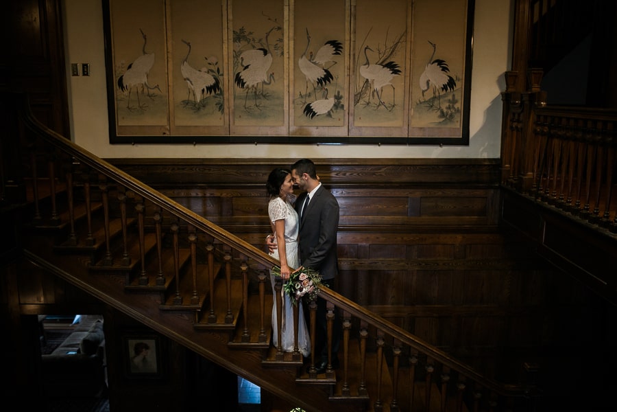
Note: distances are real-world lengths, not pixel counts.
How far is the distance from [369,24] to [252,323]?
3.09 meters

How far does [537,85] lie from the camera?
4.50 metres

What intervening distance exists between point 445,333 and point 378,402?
1718 mm

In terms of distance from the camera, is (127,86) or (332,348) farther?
(127,86)

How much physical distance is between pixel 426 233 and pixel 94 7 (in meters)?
4.02

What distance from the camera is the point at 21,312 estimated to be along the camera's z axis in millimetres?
5555

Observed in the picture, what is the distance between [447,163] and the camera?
5.27 m

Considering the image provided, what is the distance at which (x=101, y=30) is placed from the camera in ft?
16.8

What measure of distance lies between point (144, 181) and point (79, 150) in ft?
5.32

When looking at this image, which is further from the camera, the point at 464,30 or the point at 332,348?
the point at 464,30

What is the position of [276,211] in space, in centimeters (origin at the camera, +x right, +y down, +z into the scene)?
(-23, 4, 379)

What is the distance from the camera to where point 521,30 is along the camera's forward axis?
5.05 m

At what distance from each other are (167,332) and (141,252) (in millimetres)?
647

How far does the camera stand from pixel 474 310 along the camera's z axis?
5.36 meters

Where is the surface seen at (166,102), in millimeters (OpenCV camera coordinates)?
(-1446, -1049, 5230)

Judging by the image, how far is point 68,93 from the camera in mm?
5234

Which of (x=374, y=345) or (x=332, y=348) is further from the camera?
(x=374, y=345)

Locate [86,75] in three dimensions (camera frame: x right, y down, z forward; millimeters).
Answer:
(-2245, -1322, 5207)

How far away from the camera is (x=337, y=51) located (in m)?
5.14

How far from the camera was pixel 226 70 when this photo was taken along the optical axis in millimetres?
5168

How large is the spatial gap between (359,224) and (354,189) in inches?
14.4
